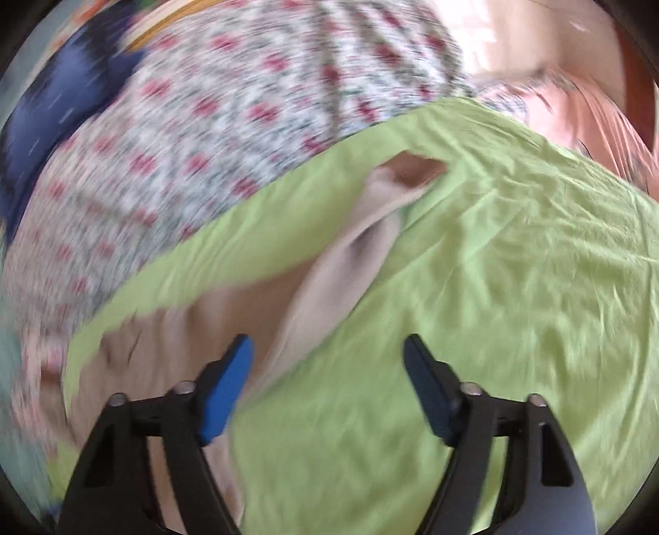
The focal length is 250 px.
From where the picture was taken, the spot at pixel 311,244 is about 33.7 centimeters away.
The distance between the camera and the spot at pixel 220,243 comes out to 43.6 centimeters.
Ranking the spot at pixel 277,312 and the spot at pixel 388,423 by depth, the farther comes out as the spot at pixel 277,312.
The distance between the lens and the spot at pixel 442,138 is 35.2 centimeters.
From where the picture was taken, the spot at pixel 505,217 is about 23.6 centimeters away.
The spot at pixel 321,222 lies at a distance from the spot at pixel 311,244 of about 3.7 centimeters.
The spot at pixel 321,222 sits 35.1 centimeters from the camera.
